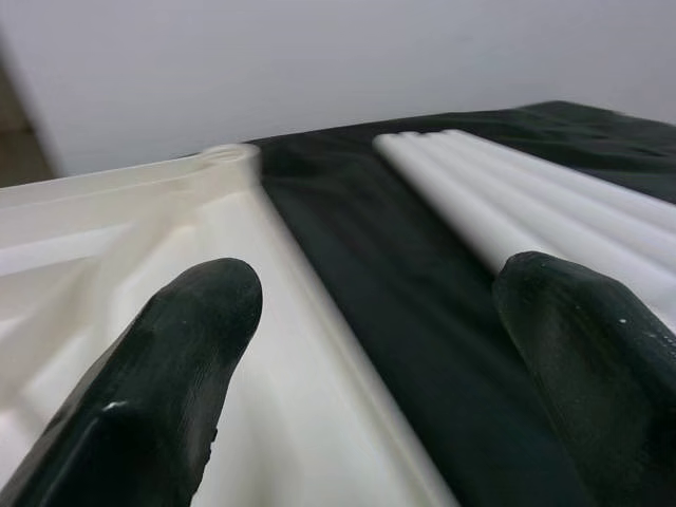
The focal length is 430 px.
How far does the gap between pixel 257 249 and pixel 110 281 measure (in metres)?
0.103

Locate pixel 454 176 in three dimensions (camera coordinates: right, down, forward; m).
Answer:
(0.108, -0.073, 0.430)

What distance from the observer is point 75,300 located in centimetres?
27.7

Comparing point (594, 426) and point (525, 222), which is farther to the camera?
point (525, 222)

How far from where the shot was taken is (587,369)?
68mm

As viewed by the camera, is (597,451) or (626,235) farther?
(626,235)

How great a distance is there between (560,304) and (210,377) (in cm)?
6.1

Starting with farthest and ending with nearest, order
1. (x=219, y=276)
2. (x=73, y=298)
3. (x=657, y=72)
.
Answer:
(x=657, y=72)
(x=73, y=298)
(x=219, y=276)

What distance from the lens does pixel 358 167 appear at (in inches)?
19.43

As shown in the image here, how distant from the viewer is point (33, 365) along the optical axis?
0.230 metres

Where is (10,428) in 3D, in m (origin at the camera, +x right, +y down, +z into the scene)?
(-0.158, 0.083, 0.200)

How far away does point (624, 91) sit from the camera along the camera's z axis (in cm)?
82.9

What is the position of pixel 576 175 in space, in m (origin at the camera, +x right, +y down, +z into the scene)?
(0.220, -0.072, 0.413)

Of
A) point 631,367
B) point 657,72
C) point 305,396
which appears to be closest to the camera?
point 631,367

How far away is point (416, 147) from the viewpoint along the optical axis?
514 millimetres

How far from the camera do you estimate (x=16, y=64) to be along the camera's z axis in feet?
1.428

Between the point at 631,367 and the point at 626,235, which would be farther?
the point at 626,235

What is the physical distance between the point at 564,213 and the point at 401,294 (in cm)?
15.5

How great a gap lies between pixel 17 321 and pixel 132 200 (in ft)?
0.525

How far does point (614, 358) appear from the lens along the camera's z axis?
63 mm

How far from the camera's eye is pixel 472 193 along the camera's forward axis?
38.7 cm

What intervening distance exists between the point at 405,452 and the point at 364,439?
0.017m

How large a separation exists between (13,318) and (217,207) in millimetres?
182
